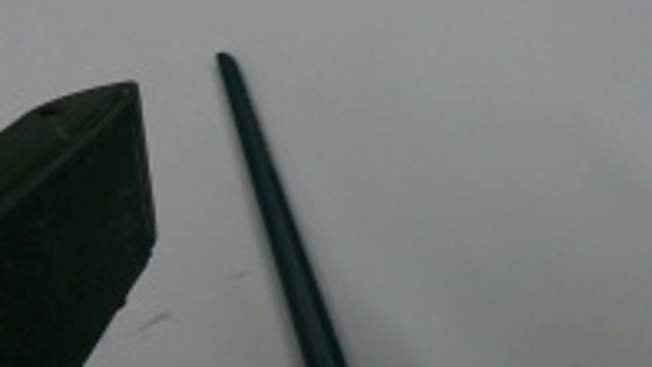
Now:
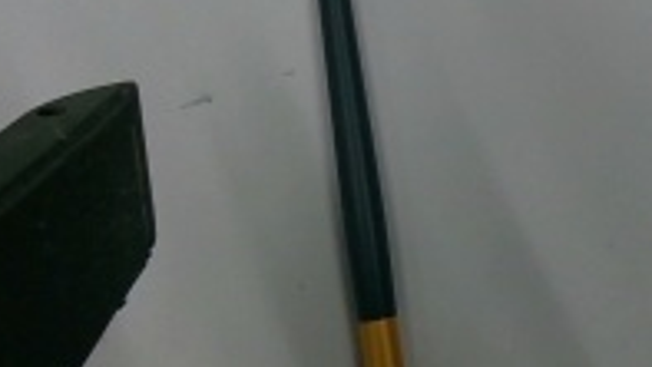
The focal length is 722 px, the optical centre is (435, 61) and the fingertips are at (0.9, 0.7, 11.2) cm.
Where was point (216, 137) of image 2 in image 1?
[177, 350]
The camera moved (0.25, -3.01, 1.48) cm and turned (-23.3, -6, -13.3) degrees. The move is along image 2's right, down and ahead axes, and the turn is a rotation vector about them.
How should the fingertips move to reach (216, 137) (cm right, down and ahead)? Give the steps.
In image 1: (177, 350)
Lens distortion: small
Corrected for the turn = (177, 350) rotated by (23.3, 6, 13.3) degrees = (250, -11)
Shift in y = -11 - 137 = -148 px
Pixels from centre = -11 - 61 = -72 px
Depth = (focal length × move down - pixels from centre × move ahead) / shift = (722 × (-3.01) - (-72) × 1.48) / (-148) = (-2173.22 - (-106.56)) / (-148) = -2066.66 / (-148) = 14.0 cm
Right of the camera = (x - centre x) × depth / focal length = (216 - 435) × 14.0 / 722 = -4.2 cm
Down from the camera = (y - centre y) × depth / focal length = (137 - 61) × 14.0 / 722 = 1.5 cm
Offset = (right, down, depth) - fingertips = (-4.2, 1.5, 14.0) - (0.9, 0.7, 11.2) = (-5.1, 0.8, 2.8) cm
Would closing now pinch that exact spot? no
